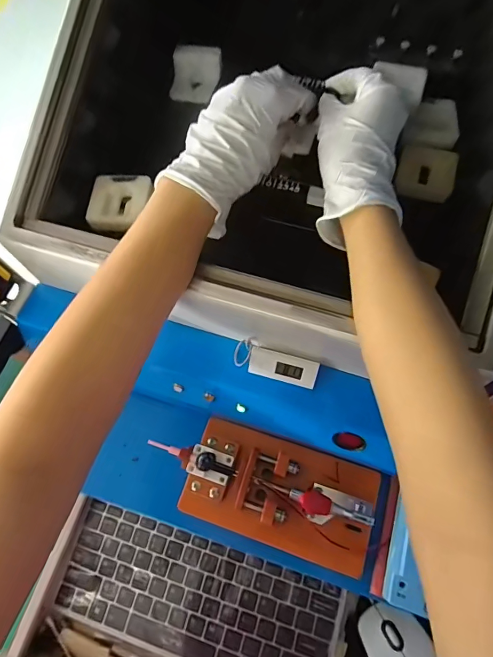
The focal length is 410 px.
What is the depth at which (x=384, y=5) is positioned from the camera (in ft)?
1.47

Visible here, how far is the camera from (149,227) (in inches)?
10.68

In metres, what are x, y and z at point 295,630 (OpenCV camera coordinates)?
(0.047, 0.288, 0.389)

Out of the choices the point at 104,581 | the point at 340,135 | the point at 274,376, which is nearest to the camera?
the point at 340,135

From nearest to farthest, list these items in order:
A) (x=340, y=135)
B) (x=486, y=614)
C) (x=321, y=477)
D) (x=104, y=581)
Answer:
(x=486, y=614) → (x=340, y=135) → (x=321, y=477) → (x=104, y=581)

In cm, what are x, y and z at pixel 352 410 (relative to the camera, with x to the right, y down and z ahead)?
(8.8, 6.8, 33.6)

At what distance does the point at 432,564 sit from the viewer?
0.642 ft

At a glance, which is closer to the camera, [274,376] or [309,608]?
[274,376]

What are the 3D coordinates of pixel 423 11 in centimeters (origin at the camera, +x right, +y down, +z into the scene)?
(19.1, -34.1, 43.8)

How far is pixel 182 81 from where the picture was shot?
0.43 m

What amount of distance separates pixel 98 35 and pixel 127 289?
23.6 centimetres

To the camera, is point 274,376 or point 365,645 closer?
point 274,376

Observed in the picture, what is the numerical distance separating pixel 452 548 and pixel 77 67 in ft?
1.39

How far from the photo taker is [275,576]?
0.40 m

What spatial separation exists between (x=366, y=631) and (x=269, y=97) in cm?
46.5

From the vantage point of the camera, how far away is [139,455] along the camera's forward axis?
0.41 m

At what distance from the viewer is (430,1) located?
1.416ft

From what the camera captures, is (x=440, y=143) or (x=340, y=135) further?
(x=440, y=143)

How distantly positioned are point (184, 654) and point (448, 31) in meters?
0.69

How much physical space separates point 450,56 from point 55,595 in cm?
70.4

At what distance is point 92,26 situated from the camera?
0.34 metres

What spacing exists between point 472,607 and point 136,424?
1.011 ft

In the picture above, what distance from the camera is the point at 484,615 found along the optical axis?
17.2cm
